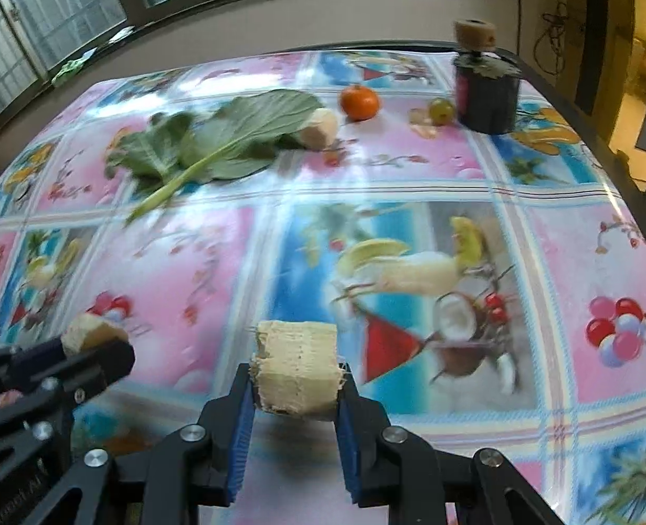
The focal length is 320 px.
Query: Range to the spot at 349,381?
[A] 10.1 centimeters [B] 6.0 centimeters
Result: [A]
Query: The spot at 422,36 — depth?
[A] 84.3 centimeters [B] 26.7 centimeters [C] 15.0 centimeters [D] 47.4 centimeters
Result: [A]
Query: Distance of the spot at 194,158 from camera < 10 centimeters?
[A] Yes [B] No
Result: [B]
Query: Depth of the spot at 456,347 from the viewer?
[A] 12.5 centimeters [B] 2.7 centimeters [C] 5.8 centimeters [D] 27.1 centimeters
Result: [A]
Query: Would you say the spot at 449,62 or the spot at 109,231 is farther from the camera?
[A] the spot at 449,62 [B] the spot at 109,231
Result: [A]
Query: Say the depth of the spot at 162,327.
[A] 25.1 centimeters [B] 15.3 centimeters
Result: [B]
